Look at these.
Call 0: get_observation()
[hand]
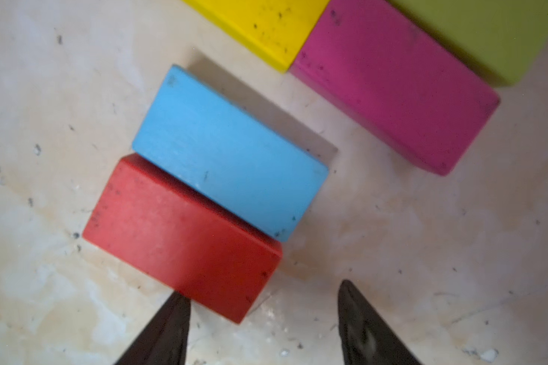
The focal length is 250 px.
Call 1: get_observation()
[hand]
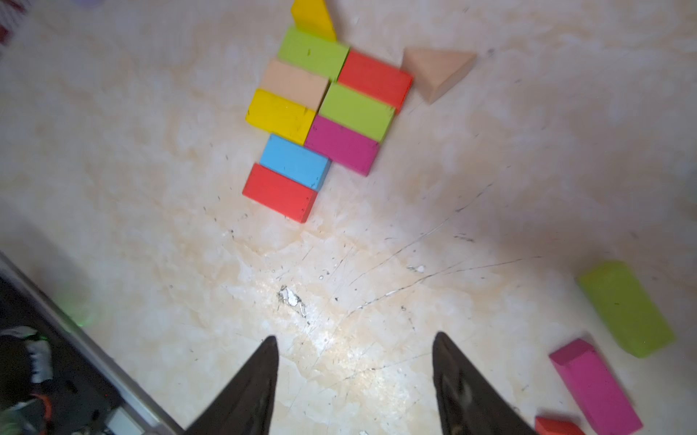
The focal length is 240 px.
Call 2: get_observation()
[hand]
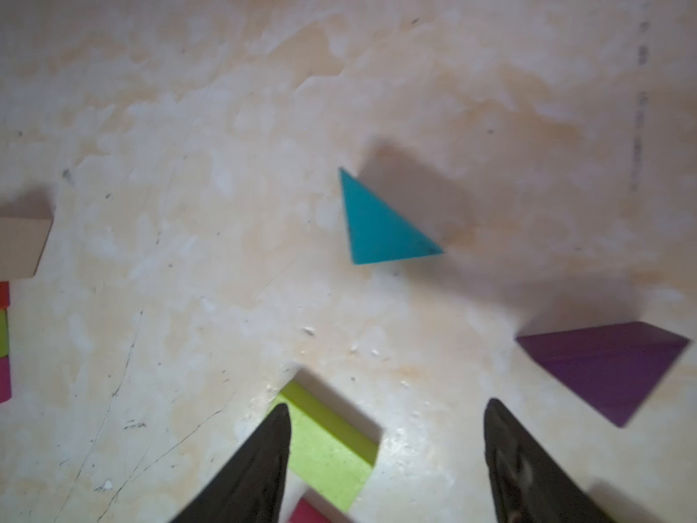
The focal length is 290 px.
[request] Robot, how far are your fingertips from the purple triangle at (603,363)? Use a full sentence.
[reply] The purple triangle at (603,363) lies roughly 9.2cm from the fingertips.
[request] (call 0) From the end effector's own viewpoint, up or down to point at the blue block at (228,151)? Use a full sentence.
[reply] The gripper, to aim squarely at the blue block at (228,151), must move in the image up.
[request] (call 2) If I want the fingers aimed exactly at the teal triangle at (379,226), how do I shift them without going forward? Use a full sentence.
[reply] To aim the arm at the teal triangle at (379,226), jog it 0.1cm to the left and 4.3cm up.
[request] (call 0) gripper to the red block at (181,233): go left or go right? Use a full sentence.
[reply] Relative to the end effector, the red block at (181,233) falls on the left.
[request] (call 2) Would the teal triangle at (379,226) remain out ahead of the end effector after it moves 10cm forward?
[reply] No
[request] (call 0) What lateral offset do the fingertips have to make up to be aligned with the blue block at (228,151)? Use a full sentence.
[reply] For the fingers to line up with the blue block at (228,151), the hand should shift 1.0cm to the left.
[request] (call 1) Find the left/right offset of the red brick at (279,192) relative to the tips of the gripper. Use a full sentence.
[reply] The left/right displacement of the red brick at (279,192) relative to the tool tip is 6.3cm to the left.
